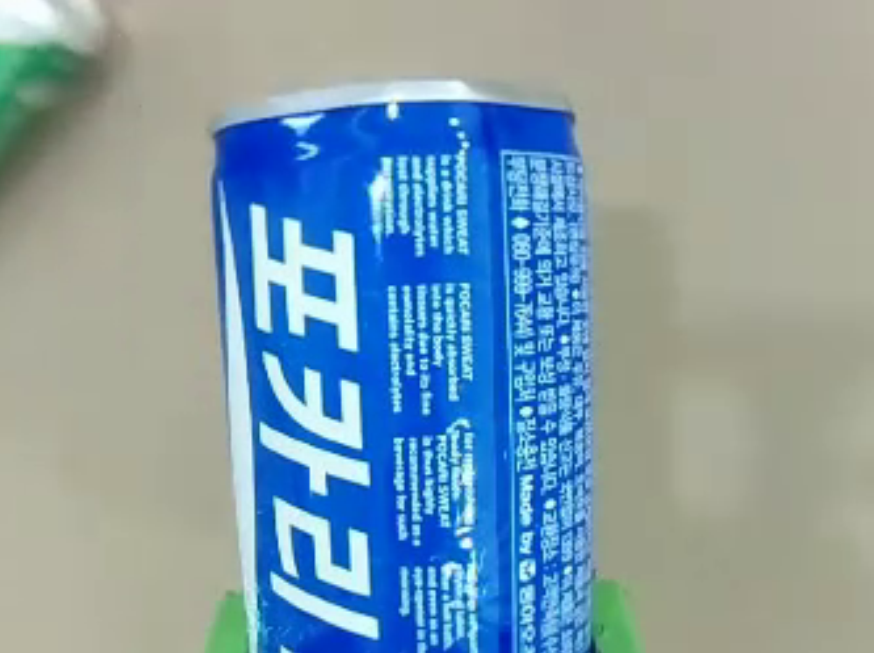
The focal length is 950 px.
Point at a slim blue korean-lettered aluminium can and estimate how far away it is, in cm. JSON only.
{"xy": [402, 483], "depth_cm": 10.1}
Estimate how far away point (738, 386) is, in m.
0.227
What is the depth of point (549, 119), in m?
0.104
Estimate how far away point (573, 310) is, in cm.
10.7
